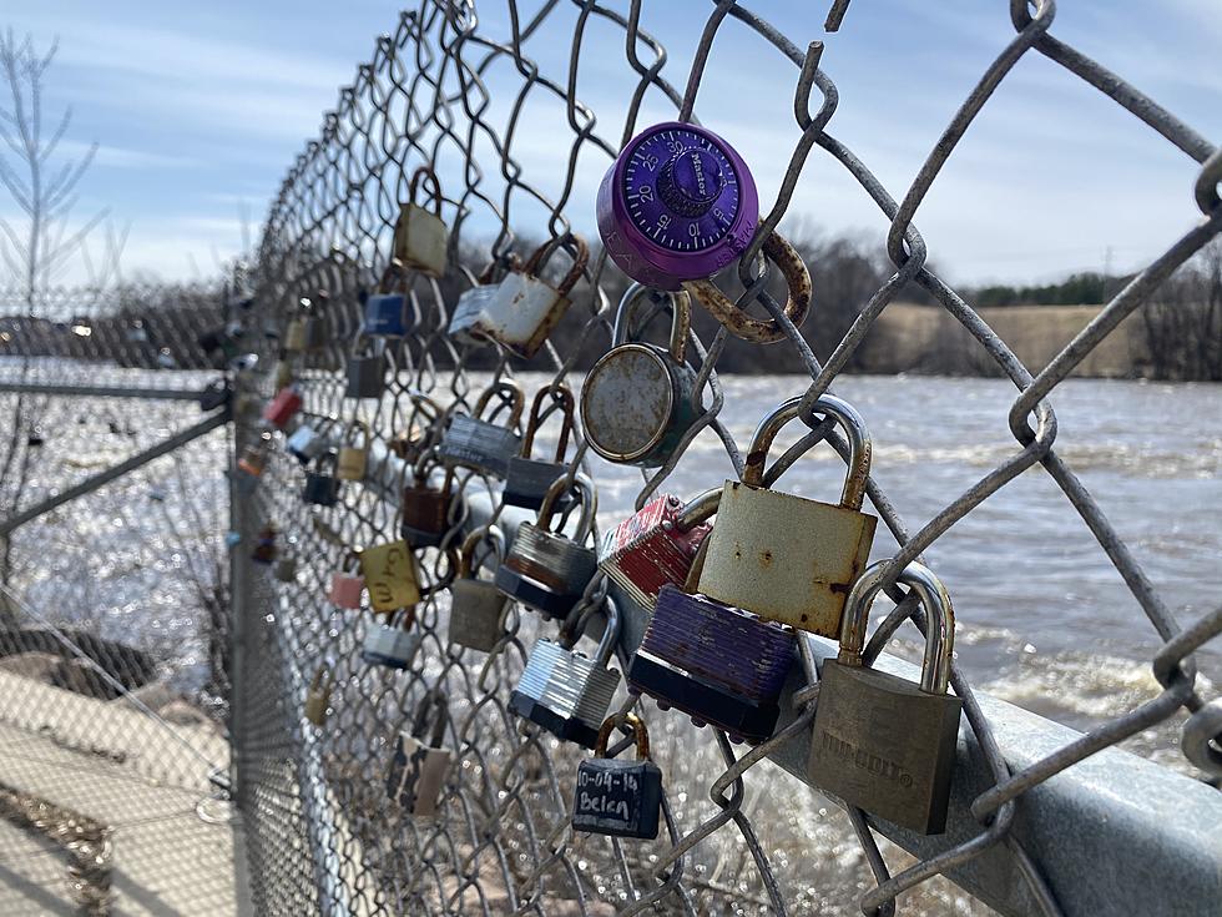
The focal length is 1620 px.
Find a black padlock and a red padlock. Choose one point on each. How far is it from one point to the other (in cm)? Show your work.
Black padlock: pixel (619, 787), depth ≈ 56.2 cm
Red padlock: pixel (656, 545), depth ≈ 51.6 cm
Offset across the image ≈ 8.7 cm
Depth offset = 56.2 − 51.6 = 4.6 cm
Total distance = √(offset across the image² + depth offset²) = √(8.7² + 4.6²) = 9.8 cm
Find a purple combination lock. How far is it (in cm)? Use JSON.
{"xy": [676, 206], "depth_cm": 49.4}
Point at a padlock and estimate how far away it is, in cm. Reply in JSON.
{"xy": [889, 715], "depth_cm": 42.2}
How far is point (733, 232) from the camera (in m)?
0.492
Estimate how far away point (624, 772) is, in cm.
56.1
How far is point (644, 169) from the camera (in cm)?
49.4
